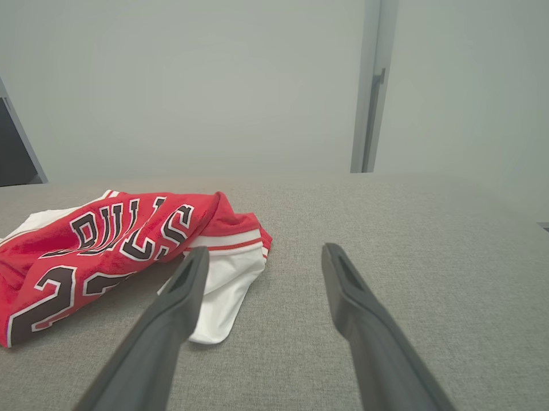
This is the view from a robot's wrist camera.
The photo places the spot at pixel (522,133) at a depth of 743 mm.
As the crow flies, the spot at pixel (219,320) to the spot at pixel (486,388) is 186 mm.
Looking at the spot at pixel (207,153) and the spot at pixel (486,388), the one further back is the spot at pixel (207,153).
